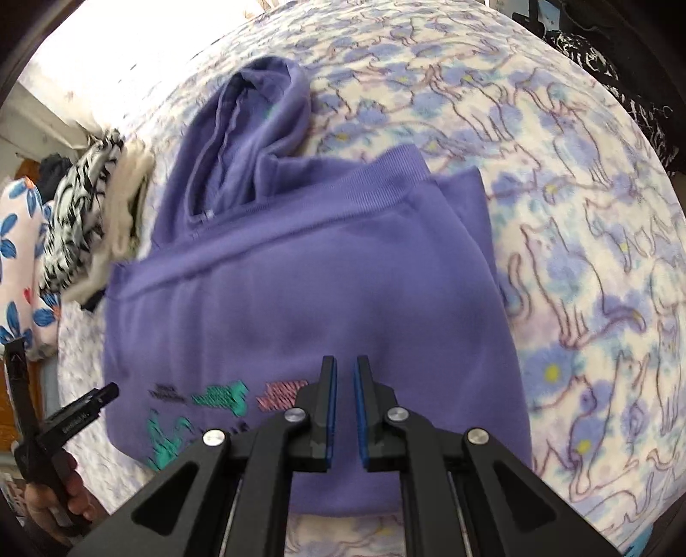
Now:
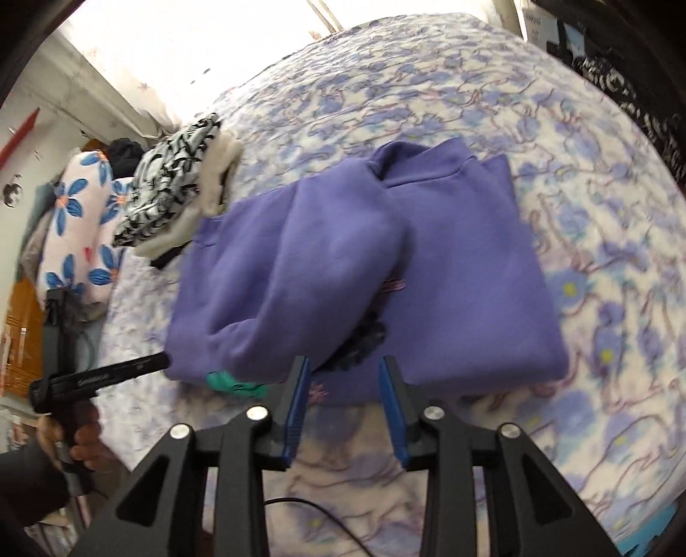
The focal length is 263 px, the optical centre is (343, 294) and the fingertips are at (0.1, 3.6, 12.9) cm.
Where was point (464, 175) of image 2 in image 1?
[415, 209]
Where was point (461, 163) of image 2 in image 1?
[412, 187]
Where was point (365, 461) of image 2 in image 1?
[315, 546]
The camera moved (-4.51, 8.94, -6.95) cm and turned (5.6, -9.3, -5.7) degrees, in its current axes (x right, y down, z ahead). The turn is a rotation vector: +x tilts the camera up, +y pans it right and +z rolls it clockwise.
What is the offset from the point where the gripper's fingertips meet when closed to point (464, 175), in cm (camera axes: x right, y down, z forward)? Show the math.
Match in image 1: (415, 209)
Lens distortion: too large to triangulate
Depth by eye ≈ 23.5 cm
Right of the camera ≈ 12.6 cm
Down from the camera ≈ -12.6 cm
Offset = (right, down, depth) - fingertips = (12.6, -12.6, 23.5) - (0.1, 3.6, 12.9) = (12.5, -16.2, 10.6) cm
Between the fingers? no
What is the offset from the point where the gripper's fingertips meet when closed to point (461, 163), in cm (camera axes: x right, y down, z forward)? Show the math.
Match in image 1: (412, 187)
Lens distortion: too large to triangulate
Depth by eye ≈ 23.7 cm
Right of the camera ≈ 12.7 cm
Down from the camera ≈ -14.2 cm
Offset = (right, down, depth) - fingertips = (12.7, -14.2, 23.7) - (0.1, 3.6, 12.9) = (12.6, -17.8, 10.8) cm
Between the fingers? no
